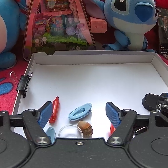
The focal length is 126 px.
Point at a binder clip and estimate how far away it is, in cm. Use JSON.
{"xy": [24, 83], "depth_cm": 18.3}
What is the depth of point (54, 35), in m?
0.269
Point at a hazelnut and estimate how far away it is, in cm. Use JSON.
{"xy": [85, 128], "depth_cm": 15.3}
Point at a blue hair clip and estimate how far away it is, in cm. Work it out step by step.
Location: (80, 113)
Edge pixels: (68, 119), (92, 106)
Size in pixels = √((92 - 68)² + (119 - 106)²) = 27 px
Physical size ≈ 3.8 cm
Depth = focal length · physical size / size in pixels = 126 · 3.8 / 27 = 17.7 cm
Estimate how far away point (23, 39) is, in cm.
25.9
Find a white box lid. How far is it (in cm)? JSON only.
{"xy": [165, 75], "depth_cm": 24.6}
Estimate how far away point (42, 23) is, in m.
0.250
